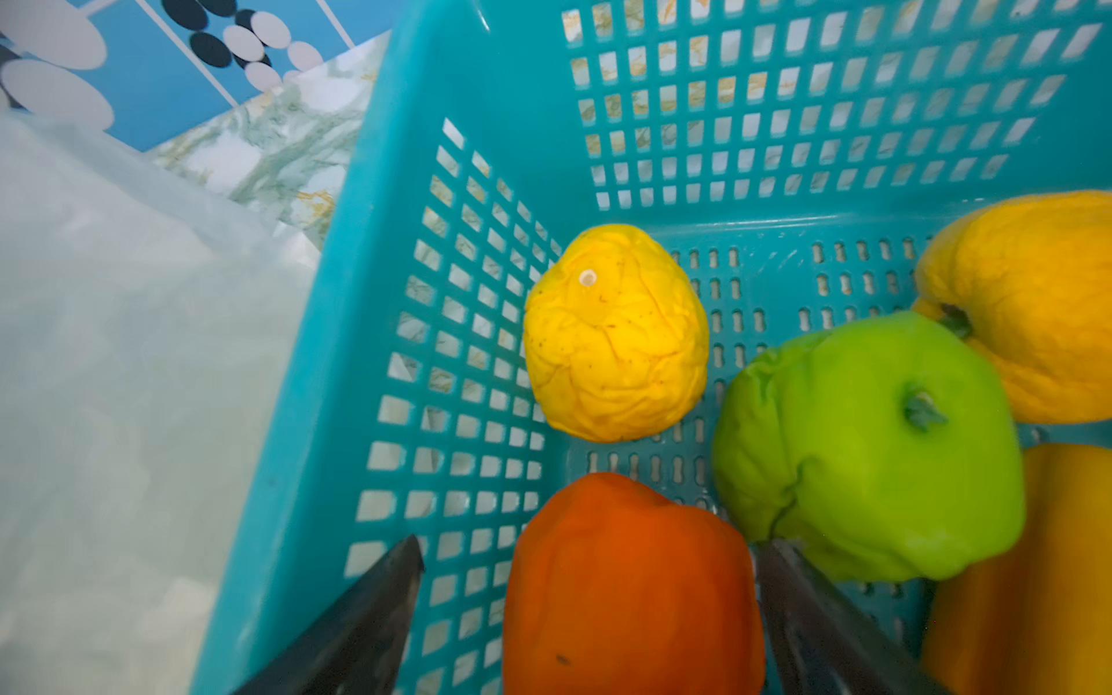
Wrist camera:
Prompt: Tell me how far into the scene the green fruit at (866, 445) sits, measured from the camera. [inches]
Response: 3.5 inches

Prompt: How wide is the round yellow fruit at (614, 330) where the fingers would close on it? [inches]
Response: 2.2 inches

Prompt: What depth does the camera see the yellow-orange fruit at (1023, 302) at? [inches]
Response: 4.1 inches

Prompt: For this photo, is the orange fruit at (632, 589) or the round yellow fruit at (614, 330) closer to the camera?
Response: The orange fruit

